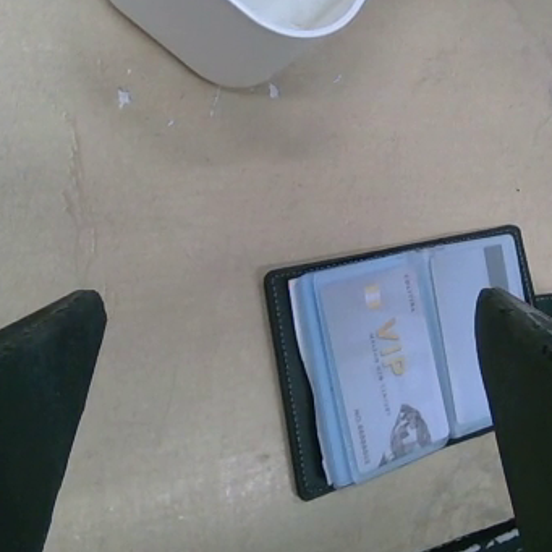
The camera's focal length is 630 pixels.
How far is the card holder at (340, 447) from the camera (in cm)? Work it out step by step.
Physical size ≈ 9.9 cm
Edges: (388, 248), (427, 453)
Apparent size = √((427 - 388)² + (453 - 248)²) = 209 px
Depth = focal length · physical size / apparent size = 630 · 9.9 / 209 = 29.8 cm
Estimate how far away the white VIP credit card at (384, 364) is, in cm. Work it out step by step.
Physical size ≈ 9.2 cm
Edges: (363, 265), (405, 460)
Apparent size = √((405 - 363)² + (460 - 265)²) = 199 px
Depth = focal length · physical size / apparent size = 630 · 9.2 / 199 = 29.1 cm
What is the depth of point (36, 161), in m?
0.253
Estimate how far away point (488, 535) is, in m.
0.324
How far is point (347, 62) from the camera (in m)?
0.327
